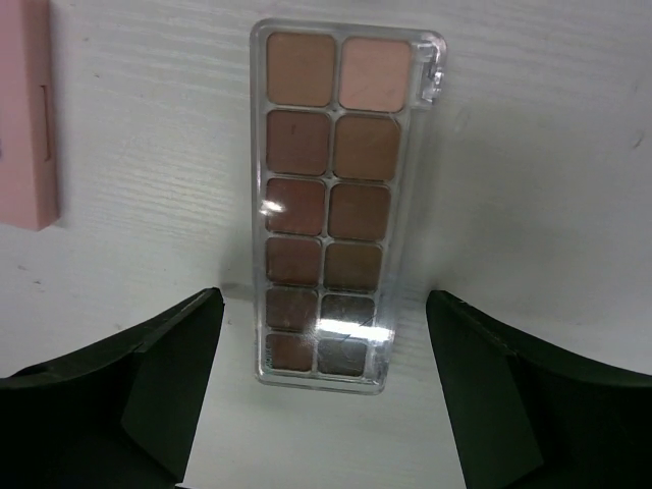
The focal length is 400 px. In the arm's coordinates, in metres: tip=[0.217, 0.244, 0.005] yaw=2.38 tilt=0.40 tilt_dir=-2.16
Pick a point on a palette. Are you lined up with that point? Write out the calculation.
Palette: pixel (344, 94)
Where the gripper would land: (322, 298)
Gap right in the picture ≈ 0.007 m
Gap up in the picture ≈ 0.072 m
Picture right, in the arm's axes = (cos(yaw), sin(yaw)) = (cos(2.38), sin(2.38)) = (-0.724, 0.690)
Picture up, in the arm's axes = (-sin(yaw), cos(yaw)) = (-0.690, -0.724)
Move = gap right * picture right + gap up * picture up = 0.007 * (-0.724, 0.690) + 0.072 * (-0.690, -0.724) = (-0.055, -0.047) m
New position = tip + move = (0.217, 0.244) + (-0.055, -0.047) = (0.162, 0.197) m
Length of the move = sqrt((-0.055)^2 + (-0.047)^2) = 0.072 m
Lined up (within 0.02 m)? 0.072 >= 0.02, so no
